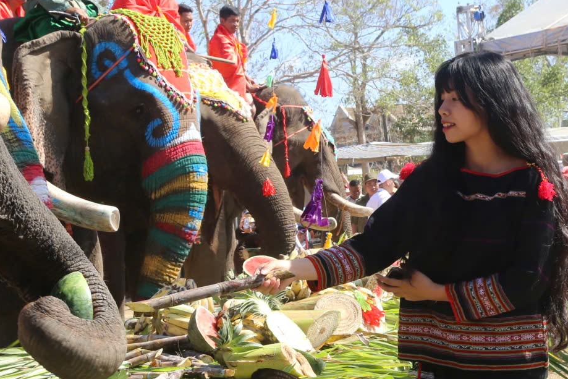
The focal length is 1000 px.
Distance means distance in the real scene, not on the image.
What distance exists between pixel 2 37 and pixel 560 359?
3186 mm

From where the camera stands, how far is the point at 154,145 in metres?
5.15

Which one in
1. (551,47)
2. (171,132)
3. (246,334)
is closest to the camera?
(246,334)

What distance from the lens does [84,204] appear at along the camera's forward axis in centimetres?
351

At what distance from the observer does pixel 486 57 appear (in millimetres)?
2671

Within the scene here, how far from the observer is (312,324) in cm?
379

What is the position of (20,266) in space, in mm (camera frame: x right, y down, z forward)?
(-715, 208, 2780)

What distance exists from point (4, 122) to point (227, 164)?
4061 millimetres

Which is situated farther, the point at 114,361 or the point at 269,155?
the point at 269,155

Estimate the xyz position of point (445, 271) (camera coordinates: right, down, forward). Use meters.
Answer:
(0.43, 0.22, 2.67)

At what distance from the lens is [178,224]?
5.00 m

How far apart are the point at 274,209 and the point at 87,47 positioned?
71.6 inches

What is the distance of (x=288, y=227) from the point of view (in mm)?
6570

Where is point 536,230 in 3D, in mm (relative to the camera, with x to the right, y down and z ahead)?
(642, 105, 2506)

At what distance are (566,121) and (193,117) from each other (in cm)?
5210

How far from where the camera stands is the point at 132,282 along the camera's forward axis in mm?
5784

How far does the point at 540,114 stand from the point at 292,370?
42.7 inches

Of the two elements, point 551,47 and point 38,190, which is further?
point 551,47

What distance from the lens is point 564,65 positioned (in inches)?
1556

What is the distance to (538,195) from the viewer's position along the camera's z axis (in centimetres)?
254

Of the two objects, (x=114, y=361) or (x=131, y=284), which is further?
(x=131, y=284)

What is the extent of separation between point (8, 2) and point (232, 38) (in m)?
2.49

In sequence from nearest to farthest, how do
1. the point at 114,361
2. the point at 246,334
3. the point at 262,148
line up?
the point at 114,361 → the point at 246,334 → the point at 262,148
